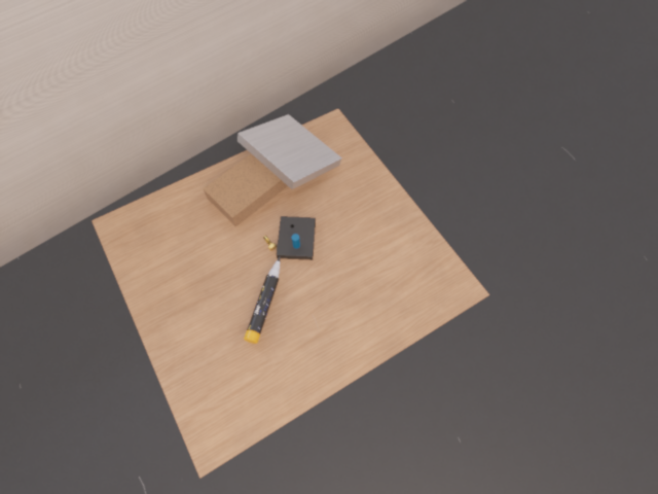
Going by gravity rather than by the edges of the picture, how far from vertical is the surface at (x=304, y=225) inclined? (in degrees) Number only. 90
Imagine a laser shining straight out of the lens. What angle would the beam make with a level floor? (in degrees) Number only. 63
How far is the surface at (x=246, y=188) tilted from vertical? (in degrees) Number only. 90
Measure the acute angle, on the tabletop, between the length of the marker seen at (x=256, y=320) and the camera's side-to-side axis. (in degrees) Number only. 75
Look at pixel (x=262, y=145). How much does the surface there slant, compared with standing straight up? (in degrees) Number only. 72
